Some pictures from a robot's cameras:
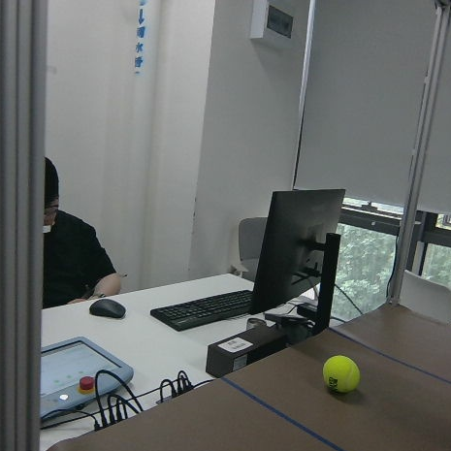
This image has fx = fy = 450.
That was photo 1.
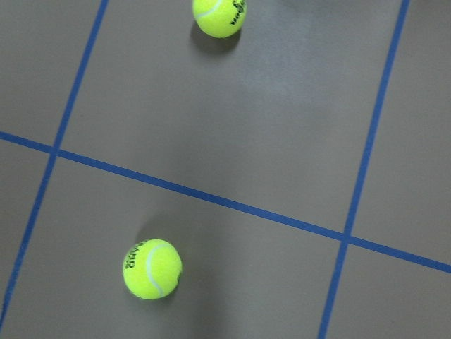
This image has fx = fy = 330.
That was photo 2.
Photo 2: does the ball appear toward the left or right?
Left
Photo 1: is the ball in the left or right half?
Right
